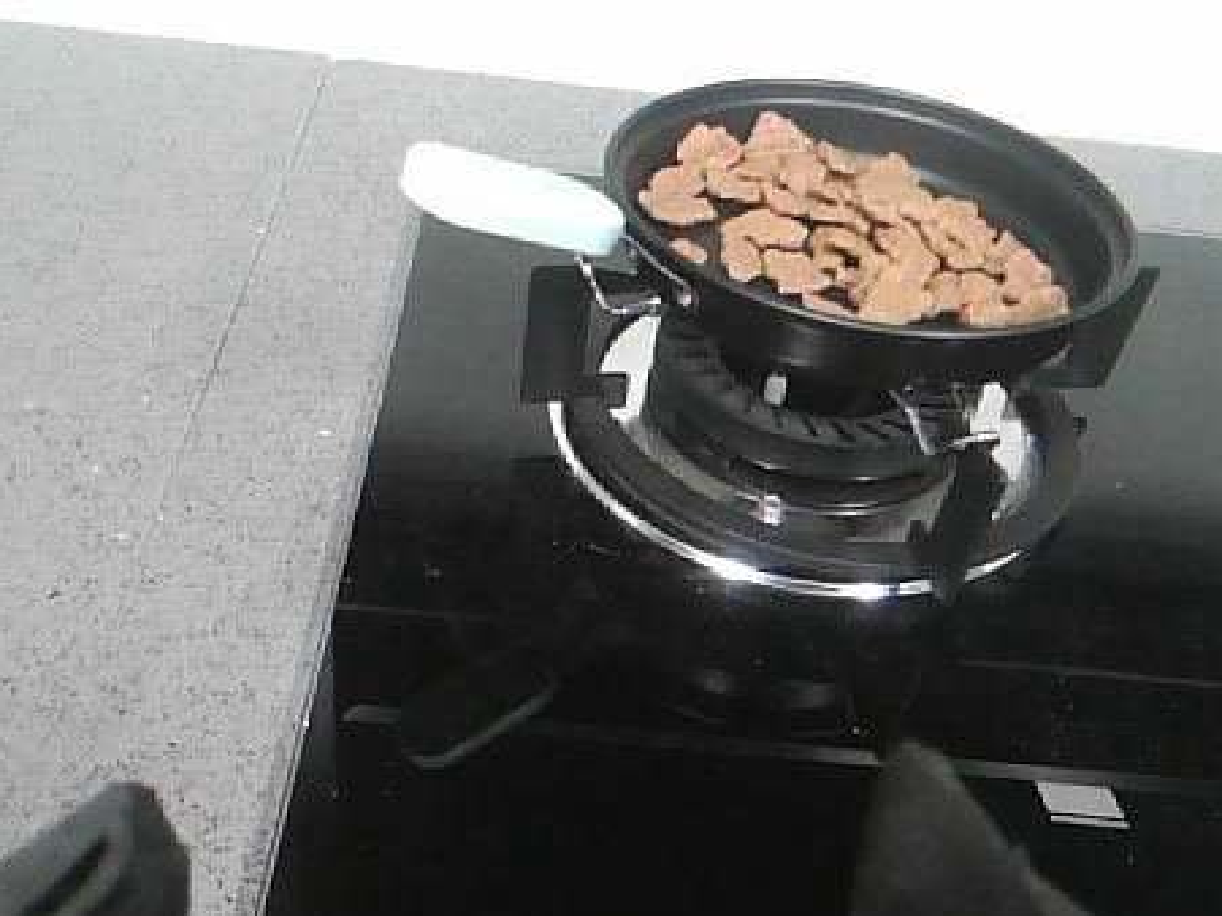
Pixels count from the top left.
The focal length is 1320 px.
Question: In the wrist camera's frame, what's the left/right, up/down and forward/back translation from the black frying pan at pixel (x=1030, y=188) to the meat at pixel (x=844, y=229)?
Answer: 6.8 centimetres left / 2.0 centimetres down / 2.4 centimetres back

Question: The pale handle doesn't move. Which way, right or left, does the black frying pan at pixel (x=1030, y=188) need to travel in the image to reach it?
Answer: left

